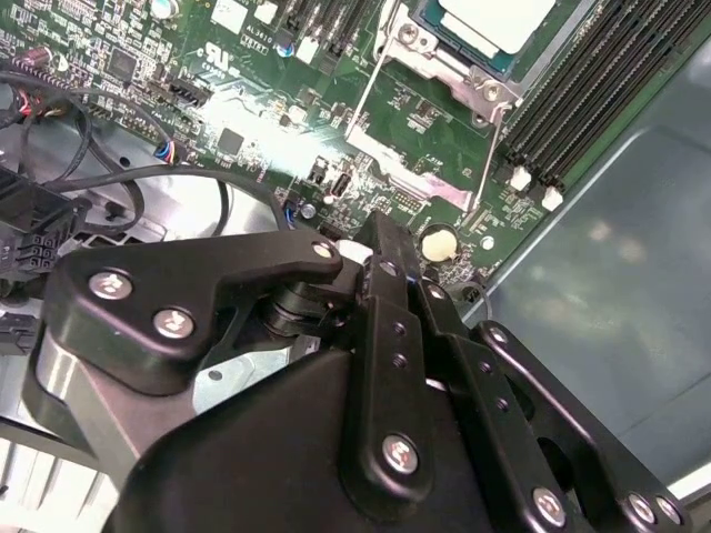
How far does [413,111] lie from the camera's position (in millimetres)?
213

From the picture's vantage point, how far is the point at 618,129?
0.213 metres

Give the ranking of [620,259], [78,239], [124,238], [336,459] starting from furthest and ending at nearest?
[124,238] → [78,239] → [620,259] → [336,459]

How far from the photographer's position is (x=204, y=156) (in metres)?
0.228

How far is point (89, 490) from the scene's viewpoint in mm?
395

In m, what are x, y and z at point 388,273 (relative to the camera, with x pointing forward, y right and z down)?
(0.125, 0.010, 0.003)

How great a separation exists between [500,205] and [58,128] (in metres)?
0.243

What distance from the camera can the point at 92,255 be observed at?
7.1 cm

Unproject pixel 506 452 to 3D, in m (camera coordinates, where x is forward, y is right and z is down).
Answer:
(0.073, 0.025, 0.031)

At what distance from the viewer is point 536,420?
0.105m

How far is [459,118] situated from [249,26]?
4.19 inches

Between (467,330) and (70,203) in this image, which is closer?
(467,330)

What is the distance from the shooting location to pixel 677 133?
7.34 inches

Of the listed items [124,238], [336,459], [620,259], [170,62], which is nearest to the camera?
[336,459]

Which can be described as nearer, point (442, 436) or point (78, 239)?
point (442, 436)

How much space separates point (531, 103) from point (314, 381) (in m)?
0.187

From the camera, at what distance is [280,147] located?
22.4 centimetres

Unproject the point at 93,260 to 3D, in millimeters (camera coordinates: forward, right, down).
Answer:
(70, -42, -1)

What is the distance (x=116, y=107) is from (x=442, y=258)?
187 mm

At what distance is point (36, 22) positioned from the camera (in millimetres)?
197

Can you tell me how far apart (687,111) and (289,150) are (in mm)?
180

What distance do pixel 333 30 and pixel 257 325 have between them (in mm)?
146
